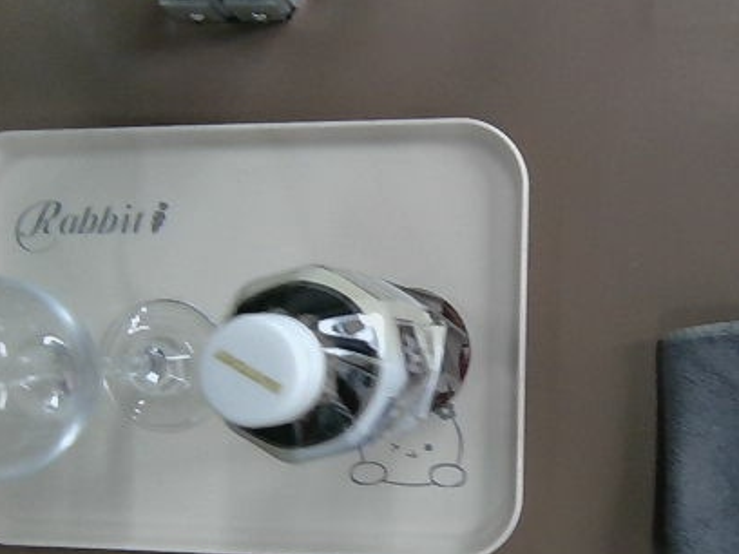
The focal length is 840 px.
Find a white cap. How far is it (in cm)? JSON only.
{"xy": [263, 361], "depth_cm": 22.6}
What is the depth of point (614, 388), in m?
0.417
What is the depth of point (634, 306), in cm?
41.5
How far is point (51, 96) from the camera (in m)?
0.450
